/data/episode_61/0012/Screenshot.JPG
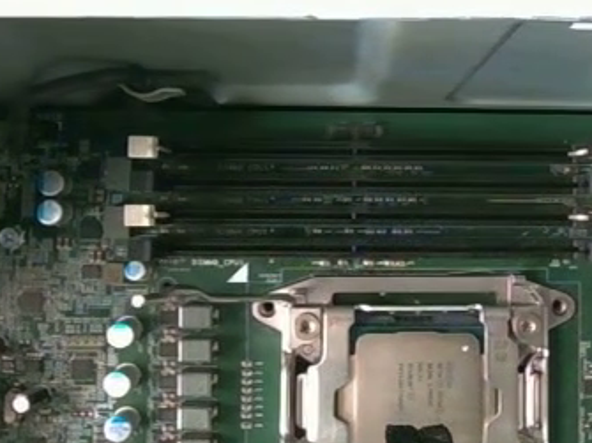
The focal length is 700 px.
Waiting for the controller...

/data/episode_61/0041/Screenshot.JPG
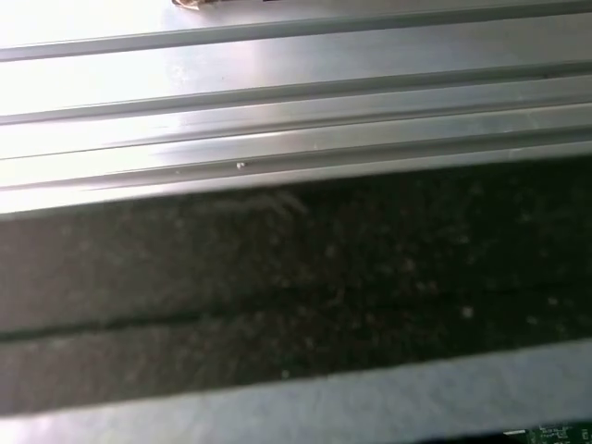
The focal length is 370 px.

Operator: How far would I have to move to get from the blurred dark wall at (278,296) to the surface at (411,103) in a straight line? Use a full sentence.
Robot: The 3D distance between the blurred dark wall at (278,296) and the surface at (411,103) comes to 212 millimeters.
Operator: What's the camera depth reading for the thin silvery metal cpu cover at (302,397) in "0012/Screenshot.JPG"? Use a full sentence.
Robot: Measured from the camera, the thin silvery metal cpu cover at (302,397) in "0012/Screenshot.JPG" is 223 millimeters away.
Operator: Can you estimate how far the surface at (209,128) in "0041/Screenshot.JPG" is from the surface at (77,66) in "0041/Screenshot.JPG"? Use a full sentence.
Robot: A straight line from the surface at (77,66) in "0041/Screenshot.JPG" to the surface at (209,128) in "0041/Screenshot.JPG" would be 85 millimeters long.
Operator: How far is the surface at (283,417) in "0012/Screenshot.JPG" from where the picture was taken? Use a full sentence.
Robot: The z-distance from the camera to the surface at (283,417) in "0012/Screenshot.JPG" is 221 millimeters.
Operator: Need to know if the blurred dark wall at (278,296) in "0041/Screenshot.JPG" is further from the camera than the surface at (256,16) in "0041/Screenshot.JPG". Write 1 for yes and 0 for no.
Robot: 0
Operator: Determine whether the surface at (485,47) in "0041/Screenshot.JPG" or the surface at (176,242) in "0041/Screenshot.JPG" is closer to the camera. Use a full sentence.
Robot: In the depth comparison of the surface at (485,47) in "0041/Screenshot.JPG" and the surface at (176,242) in "0041/Screenshot.JPG", the closer one is the surface at (176,242) in "0041/Screenshot.JPG".
